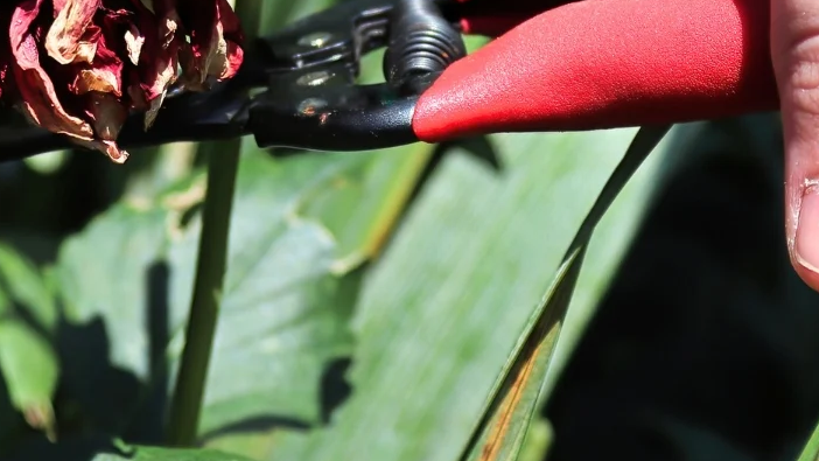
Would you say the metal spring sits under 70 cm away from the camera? yes
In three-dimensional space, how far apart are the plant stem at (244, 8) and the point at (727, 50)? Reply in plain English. As the crow flies, the plant stem at (244, 8) to the point at (727, 50) is 7.5 cm.
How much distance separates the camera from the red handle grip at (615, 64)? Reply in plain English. The distance between the lens and the red handle grip at (615, 64) is 30.8 cm.
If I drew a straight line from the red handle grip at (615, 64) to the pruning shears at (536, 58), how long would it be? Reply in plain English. The straight-line distance between the red handle grip at (615, 64) and the pruning shears at (536, 58) is 1.1 cm.
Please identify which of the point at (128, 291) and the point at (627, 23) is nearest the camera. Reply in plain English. Between the point at (128, 291) and the point at (627, 23), the lens is nearest to the point at (627, 23).
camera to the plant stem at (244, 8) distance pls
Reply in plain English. Along the camera's viewing axis, the plant stem at (244, 8) is 34.3 cm out.
